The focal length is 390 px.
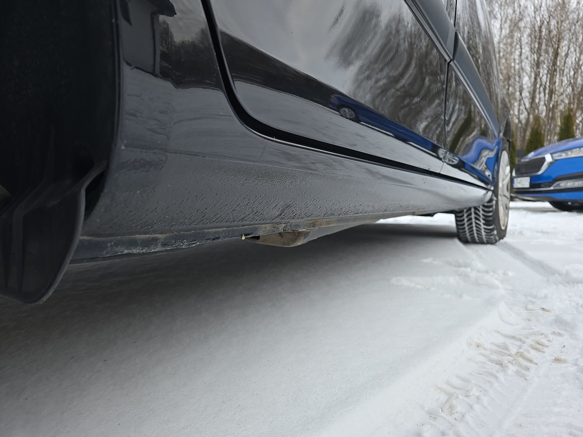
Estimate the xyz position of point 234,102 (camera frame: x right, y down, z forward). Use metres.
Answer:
(-0.08, -0.15, 0.51)

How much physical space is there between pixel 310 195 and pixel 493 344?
693 millimetres

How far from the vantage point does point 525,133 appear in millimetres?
13370

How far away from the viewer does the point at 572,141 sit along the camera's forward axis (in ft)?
15.8

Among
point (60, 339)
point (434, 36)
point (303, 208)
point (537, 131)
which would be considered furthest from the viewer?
point (537, 131)

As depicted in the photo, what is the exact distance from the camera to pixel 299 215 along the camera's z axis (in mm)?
753

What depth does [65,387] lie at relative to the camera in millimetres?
736

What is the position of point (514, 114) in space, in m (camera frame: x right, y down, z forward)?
(7.82, -3.65, 13.55)

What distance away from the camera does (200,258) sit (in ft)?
5.66

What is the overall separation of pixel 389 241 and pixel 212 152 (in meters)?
2.09

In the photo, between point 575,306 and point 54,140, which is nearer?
point 54,140

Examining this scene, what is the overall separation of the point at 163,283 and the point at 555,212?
17.4 ft

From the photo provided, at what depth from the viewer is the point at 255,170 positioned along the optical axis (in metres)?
0.58

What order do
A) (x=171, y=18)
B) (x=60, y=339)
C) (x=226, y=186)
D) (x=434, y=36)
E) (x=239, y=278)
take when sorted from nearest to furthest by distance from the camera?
(x=171, y=18)
(x=226, y=186)
(x=60, y=339)
(x=434, y=36)
(x=239, y=278)

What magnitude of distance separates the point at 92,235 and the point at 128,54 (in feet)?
0.66

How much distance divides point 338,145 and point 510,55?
1387 centimetres

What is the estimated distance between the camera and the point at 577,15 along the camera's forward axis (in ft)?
38.0

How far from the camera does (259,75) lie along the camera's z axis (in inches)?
21.1

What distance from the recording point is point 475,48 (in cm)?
163

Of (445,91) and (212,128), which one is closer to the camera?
(212,128)

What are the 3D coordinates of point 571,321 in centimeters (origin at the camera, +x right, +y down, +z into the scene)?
(82, 30, 113)

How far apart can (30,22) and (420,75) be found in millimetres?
904
